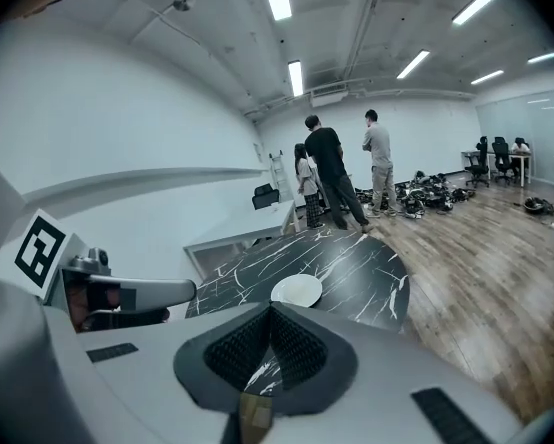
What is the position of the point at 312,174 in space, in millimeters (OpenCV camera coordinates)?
(623, -833, 2550)

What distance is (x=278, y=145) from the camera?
168.02 inches

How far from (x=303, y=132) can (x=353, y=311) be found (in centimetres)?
470.9

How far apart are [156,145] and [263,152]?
3.625m

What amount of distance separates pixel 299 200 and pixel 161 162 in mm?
3931

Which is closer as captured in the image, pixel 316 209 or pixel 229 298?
pixel 229 298

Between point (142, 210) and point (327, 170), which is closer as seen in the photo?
point (142, 210)

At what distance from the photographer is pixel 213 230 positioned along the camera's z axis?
61.76 inches

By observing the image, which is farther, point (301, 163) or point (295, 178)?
point (295, 178)

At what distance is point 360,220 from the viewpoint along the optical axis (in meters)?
2.055

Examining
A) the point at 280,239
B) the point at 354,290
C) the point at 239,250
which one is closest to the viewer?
the point at 354,290

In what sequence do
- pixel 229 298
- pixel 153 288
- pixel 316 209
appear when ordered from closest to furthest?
1. pixel 153 288
2. pixel 229 298
3. pixel 316 209

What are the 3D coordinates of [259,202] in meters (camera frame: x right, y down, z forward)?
(-0.302, -0.338, 2.577)

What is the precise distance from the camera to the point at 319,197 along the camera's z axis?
9.693 feet

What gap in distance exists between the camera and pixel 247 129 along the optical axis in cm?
345.8

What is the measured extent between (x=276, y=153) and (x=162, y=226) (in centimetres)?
398.0

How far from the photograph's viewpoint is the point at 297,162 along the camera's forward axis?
2.495 meters

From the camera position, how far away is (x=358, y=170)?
13.116ft

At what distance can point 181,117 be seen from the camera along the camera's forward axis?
136.7 centimetres

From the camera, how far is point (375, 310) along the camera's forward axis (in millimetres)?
282

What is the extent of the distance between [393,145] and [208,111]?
4831 mm

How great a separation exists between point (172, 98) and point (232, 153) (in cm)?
130.9

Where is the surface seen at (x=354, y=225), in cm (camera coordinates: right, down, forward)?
(128.5, 5.5, 235.2)
